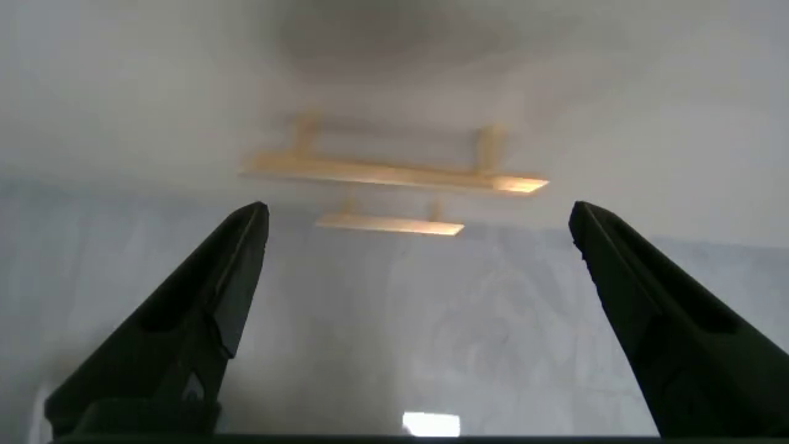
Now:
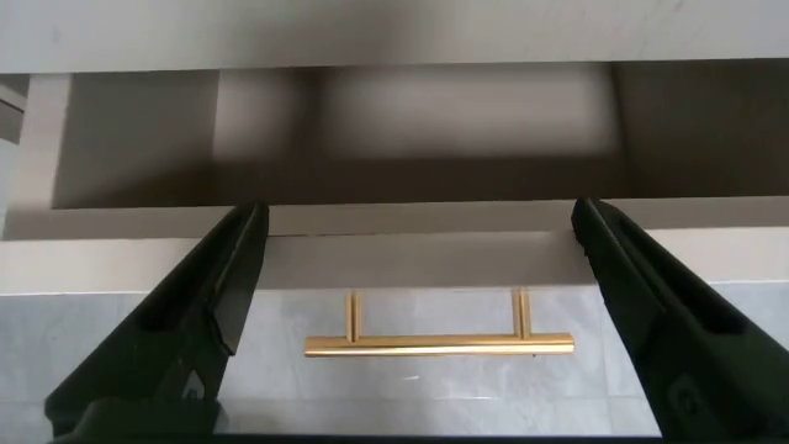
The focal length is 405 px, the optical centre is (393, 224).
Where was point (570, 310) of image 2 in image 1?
[548, 299]
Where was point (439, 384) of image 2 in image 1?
[405, 361]
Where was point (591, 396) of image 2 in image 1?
[558, 388]
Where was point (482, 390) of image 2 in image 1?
[448, 372]
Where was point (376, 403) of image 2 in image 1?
[339, 375]
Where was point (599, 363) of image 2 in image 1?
[571, 355]
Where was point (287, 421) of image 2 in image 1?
[246, 384]
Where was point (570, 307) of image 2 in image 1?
[549, 296]
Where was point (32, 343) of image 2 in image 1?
out of view
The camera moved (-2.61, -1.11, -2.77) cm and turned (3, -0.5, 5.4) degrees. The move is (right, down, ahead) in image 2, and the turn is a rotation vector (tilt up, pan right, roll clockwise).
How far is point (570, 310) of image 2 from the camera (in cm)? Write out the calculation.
In image 1: (548, 299)
Lens distortion: small
Without the rotation = (548, 299) rotated by (-3, 0.5, -5.4) degrees = (561, 306)
Disparity in x = 561 − 570 = -9 px, too small to triangulate
Depth ≈ 62.1 cm
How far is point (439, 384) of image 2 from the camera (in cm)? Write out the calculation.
In image 1: (405, 361)
Lens distortion: small
Without the rotation = (405, 361) rotated by (-3, 0.5, -5.4) degrees = (423, 383)
Disparity in x = 423 − 439 = -16 px
Pixels from centre = 423 − 393 = 30 px
Depth = (focal length × move right − pixels from centre × move ahead) ÷ disparity = (405 × (-2.61) − 30 × (-2.77)) ÷ (-16) = (-1057.05 − (-83.1)) ÷ (-16) = -973.95 ÷ (-16) = 60.9 cm
